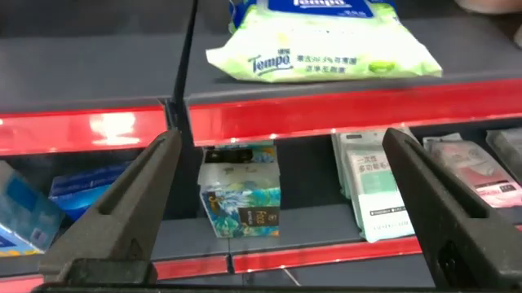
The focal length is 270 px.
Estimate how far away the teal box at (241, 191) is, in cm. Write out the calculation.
Real span ≈ 13.3 cm
Edge pixels: (200, 194), (279, 190)
Span in pixels = sqrt((279 - 200)^2 + (194 - 190)^2) = 79 px
Depth = focal length * real span / span in pixels = 270 * 13.3 / 79 = 45.5 cm
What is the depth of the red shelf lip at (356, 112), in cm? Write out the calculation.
Real span ≈ 3.8 cm
Edge pixels: (354, 92), (358, 130)
Span in pixels = sqrt((358 - 354)^2 + (130 - 92)^2) = 38 px
Depth = focal length * real span / span in pixels = 270 * 3.8 / 38 = 27.0 cm
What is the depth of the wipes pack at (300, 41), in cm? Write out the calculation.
Real span ≈ 16.5 cm
Edge pixels: (228, 41), (417, 41)
Span in pixels = 417 - 228 = 189 px
Depth = focal length * real span / span in pixels = 270 * 16.5 / 189 = 23.6 cm
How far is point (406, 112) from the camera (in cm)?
26.5
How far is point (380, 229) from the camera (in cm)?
55.9
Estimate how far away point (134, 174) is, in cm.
9.2
